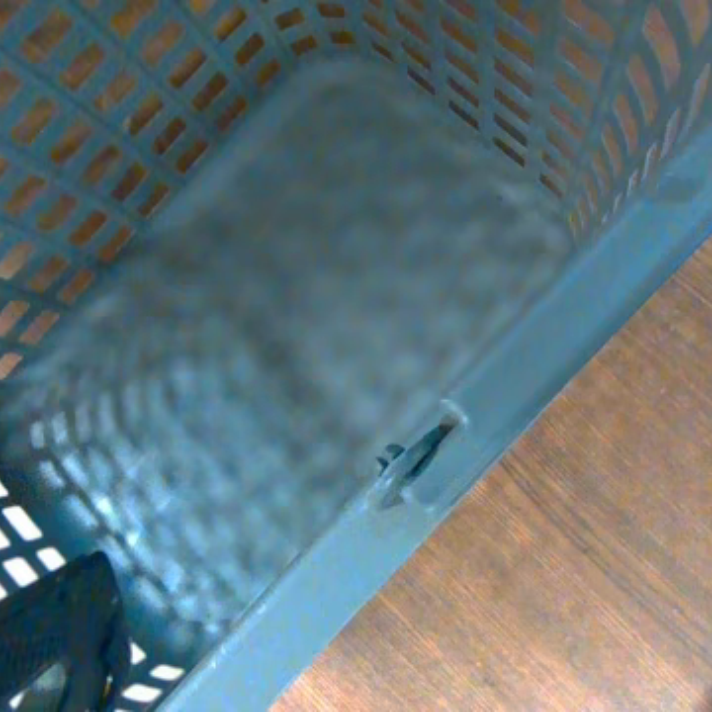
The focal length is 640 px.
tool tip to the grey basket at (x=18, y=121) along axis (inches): 9.4
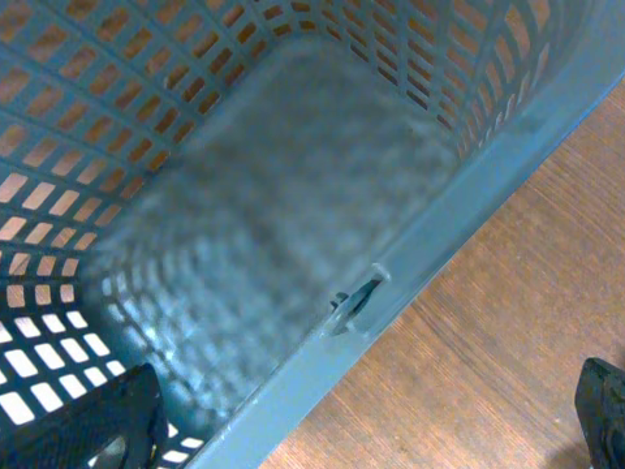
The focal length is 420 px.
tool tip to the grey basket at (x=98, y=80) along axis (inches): 9.8
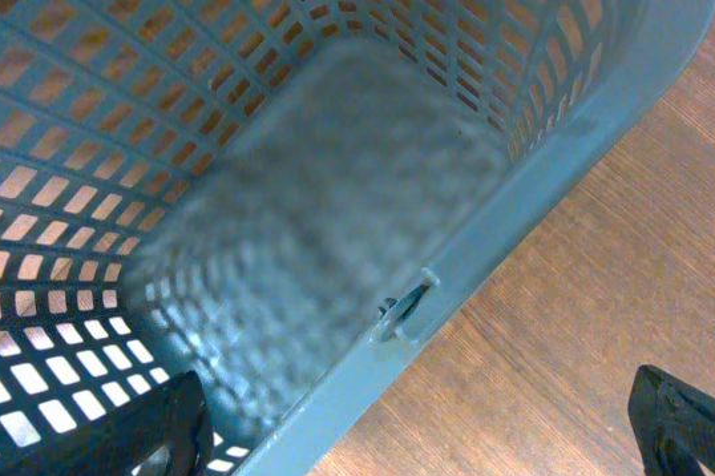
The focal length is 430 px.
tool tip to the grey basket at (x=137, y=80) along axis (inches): 9.3
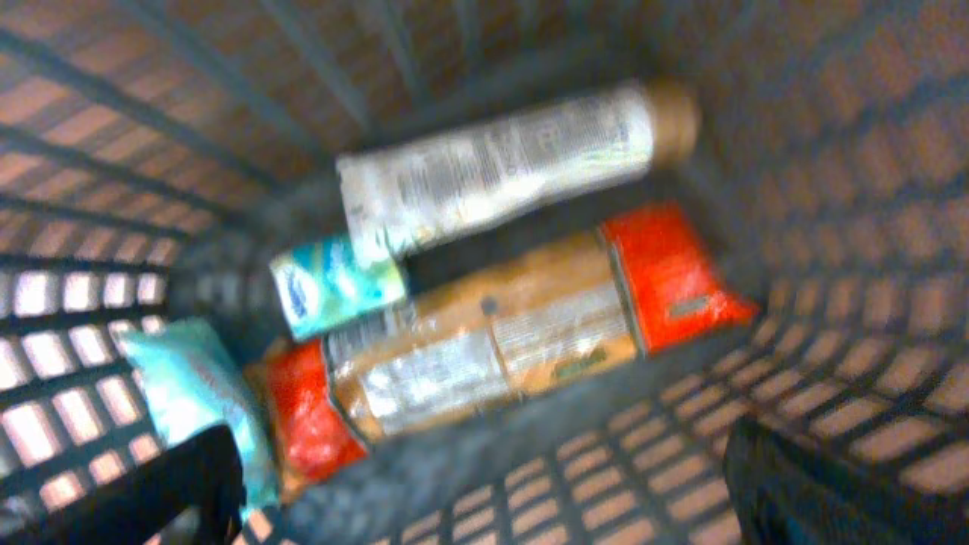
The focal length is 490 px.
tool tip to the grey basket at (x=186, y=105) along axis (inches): 5.8
